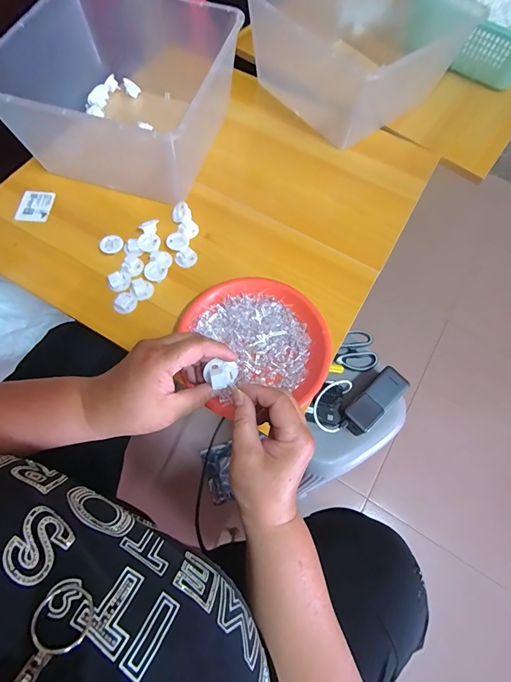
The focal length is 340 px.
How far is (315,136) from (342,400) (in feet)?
1.560

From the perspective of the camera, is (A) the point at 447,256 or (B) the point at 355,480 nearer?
(B) the point at 355,480

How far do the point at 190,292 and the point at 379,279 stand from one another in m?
0.804

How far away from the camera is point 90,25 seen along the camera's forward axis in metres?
0.607

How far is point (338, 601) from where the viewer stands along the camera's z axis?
384 mm

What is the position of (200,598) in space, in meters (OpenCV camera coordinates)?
(-0.035, 0.165, 0.221)

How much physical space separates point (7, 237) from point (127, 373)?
1.285ft

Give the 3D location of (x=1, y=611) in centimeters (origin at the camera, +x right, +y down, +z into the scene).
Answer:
(-12.5, 13.3, 16.9)

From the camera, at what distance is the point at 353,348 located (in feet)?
2.241

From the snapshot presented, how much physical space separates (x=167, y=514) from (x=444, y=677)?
48.37 inches

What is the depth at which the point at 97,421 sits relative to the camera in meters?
0.288

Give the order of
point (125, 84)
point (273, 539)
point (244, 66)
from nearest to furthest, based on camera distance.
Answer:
point (273, 539), point (125, 84), point (244, 66)

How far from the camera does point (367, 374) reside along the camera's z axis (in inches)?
26.23

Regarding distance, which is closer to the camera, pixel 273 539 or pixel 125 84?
pixel 273 539

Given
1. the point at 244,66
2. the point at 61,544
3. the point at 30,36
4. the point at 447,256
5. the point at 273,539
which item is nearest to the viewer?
the point at 61,544

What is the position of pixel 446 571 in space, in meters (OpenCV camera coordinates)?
(0.740, 0.892, 1.337)

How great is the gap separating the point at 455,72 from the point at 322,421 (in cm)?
76.8

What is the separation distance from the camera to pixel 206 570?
0.250 metres

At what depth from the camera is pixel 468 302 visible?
107.9cm

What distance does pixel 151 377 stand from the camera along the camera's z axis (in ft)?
0.936

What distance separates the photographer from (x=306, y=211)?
0.573m

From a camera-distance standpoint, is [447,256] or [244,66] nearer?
[244,66]

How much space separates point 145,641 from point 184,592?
0.117 ft
